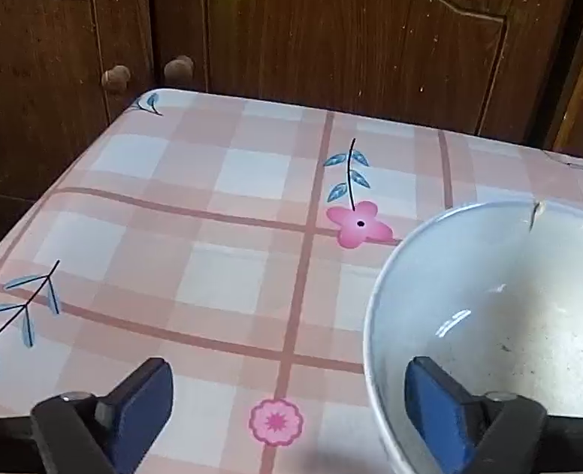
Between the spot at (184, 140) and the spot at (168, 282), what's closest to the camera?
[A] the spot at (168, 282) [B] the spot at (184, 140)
[A]

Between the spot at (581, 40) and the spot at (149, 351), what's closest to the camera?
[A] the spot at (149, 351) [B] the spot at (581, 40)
[A]

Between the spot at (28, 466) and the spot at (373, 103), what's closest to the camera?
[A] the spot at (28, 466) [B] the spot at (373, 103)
[A]

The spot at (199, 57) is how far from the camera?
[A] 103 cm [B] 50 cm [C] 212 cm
[B]

